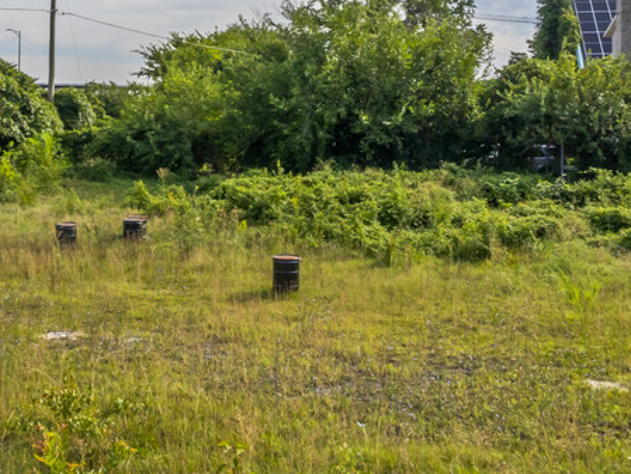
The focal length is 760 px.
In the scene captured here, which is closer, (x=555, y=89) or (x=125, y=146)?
(x=555, y=89)

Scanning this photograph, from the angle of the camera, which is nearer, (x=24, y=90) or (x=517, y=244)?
(x=517, y=244)

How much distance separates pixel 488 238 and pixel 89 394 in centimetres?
983

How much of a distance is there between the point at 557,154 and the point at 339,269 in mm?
11292

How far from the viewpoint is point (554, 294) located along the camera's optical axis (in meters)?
10.0

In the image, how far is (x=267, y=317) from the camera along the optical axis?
8771 mm

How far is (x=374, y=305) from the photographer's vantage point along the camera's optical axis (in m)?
9.51

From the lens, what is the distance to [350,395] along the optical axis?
6.30 meters

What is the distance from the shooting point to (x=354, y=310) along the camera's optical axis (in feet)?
30.4

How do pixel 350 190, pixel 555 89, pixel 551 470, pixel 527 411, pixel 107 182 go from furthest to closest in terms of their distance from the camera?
pixel 107 182 → pixel 555 89 → pixel 350 190 → pixel 527 411 → pixel 551 470

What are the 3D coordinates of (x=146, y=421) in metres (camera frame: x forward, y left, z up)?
(5.38, 1.20, -1.28)

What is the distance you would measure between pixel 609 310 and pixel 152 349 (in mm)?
5211

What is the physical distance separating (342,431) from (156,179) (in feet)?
62.5

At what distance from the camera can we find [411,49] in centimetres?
2098

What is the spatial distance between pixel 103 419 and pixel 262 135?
19.3m

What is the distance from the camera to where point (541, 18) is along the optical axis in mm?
42618

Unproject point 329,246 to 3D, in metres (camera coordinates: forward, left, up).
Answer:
(12.92, -0.19, -0.13)

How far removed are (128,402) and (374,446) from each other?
1.64 metres

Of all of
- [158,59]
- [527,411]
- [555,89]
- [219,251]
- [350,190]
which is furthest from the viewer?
[158,59]

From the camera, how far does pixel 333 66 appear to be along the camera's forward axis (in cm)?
2088

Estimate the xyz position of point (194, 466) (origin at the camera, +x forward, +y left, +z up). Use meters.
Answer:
(4.81, 0.76, -1.40)

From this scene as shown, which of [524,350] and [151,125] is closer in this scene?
[524,350]

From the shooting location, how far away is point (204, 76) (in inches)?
1014
